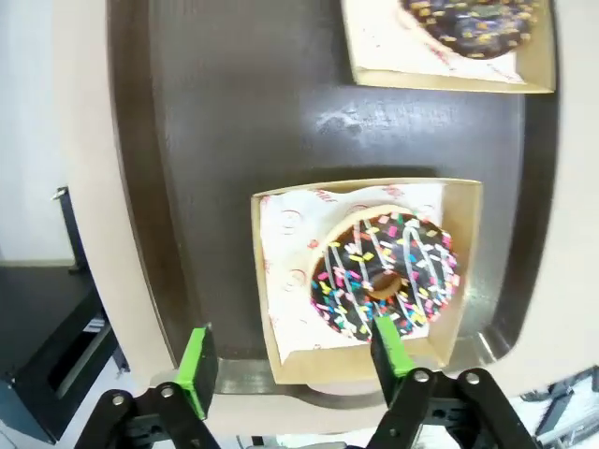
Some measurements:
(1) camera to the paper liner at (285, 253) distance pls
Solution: Close to 21.3 cm.
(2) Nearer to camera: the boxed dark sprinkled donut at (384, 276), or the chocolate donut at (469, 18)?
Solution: It looks like the chocolate donut is nearer.
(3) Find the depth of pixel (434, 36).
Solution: It's about 15.2 cm away.
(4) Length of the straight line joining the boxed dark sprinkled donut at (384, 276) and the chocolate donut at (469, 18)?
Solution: My estimate is 15.7 cm.
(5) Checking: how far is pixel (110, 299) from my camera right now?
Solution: 25.6 cm, roughly.
